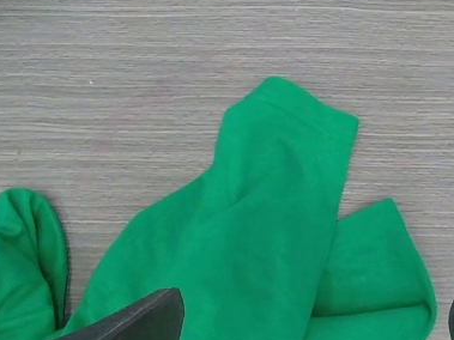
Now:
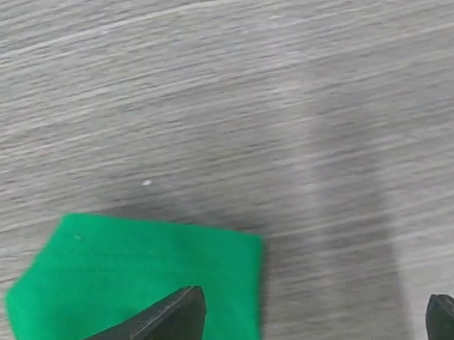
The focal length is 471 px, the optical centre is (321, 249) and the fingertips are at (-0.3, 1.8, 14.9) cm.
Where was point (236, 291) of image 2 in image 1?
[338, 149]
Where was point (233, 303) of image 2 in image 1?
[335, 155]
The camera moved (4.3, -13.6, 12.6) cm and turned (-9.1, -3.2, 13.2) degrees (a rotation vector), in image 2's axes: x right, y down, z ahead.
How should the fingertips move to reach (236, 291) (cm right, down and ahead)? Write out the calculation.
Match in image 1: (338, 149)
Lens distortion: small
Without the rotation = (338, 149) rotated by (9.1, 3.2, -13.2) degrees = (332, 63)
Disparity in y = 63 - 291 = -228 px
Pixels from centre = 63 - 249 = -186 px
Depth = (focal length × move down - pixels from centre × move ahead) / disparity = (471 × (-13.6) - (-186) × 12.6) / (-228) = (-6405.6 - (-2343.6)) / (-228) = -4062 / (-228) = 17.8 cm
Right of the camera = (x - centre x) × depth / focal length = (236 - 321) × 17.8 / 471 = -3.2 cm
Down from the camera = (y - centre y) × depth / focal length = (291 - 249) × 17.8 / 471 = 1.6 cm
Offset = (right, down, depth) - fingertips = (-3.2, 1.6, 17.8) - (-0.3, 1.8, 14.9) = (-2.9, -0.2, 2.9) cm
Between the fingers? no
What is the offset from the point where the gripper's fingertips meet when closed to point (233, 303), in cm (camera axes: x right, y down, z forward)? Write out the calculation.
Match in image 1: (335, 155)
Lens distortion: small
Without the rotation = (335, 155) rotated by (9.1, 3.2, -13.2) degrees = (331, 70)
Disparity in y = 70 - 303 = -233 px
Pixels from centre = 70 - 249 = -179 px
Depth = (focal length × move down - pixels from centre × move ahead) / disparity = (471 × (-13.6) - (-179) × 12.6) / (-233) = (-6405.6 - (-2255.4)) / (-233) = -4150.2 / (-233) = 17.8 cm
Right of the camera = (x - centre x) × depth / focal length = (233 - 321) × 17.8 / 471 = -3.3 cm
Down from the camera = (y - centre y) × depth / focal length = (303 - 249) × 17.8 / 471 = 2.0 cm
Offset = (right, down, depth) - fingertips = (-3.3, 2.0, 17.8) - (-0.3, 1.8, 14.9) = (-3.0, 0.2, 2.9) cm
Between the fingers? no
